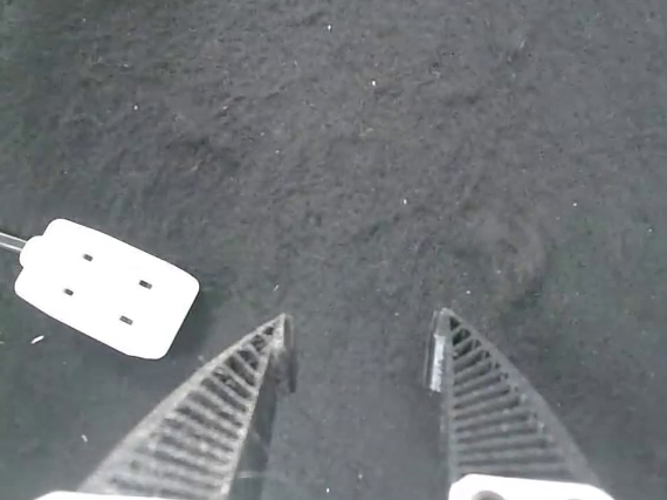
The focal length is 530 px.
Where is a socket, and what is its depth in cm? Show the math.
Position in the image: (105, 286)
Endpoints: (57, 320), (101, 232)
Size in the image = √((101 − 57)² + (320 − 232)²) = 98 px
True size ≈ 3.0 cm
Distance = focal length × true size / size in the image = 530 × 3.0 / 98 = 16.2 cm
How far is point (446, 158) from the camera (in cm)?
18.7
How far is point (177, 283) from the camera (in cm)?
16.7
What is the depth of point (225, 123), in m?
0.19
